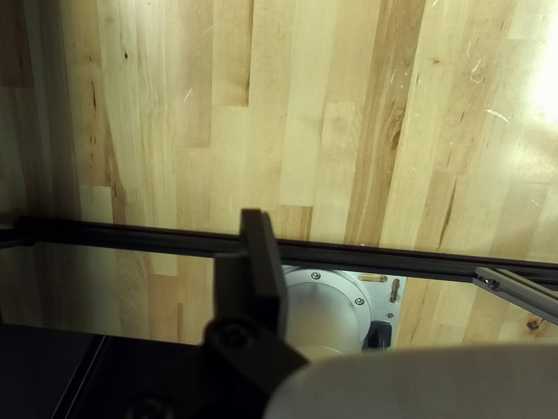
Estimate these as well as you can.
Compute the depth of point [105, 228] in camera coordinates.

About 57.9 centimeters.

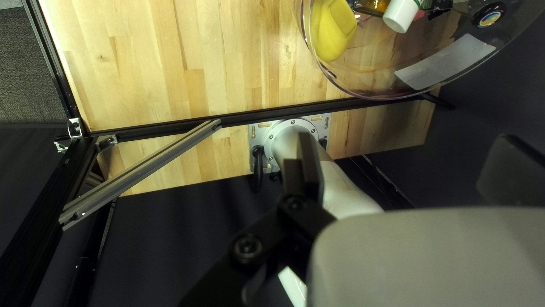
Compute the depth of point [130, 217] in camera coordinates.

About 88.4 centimeters.

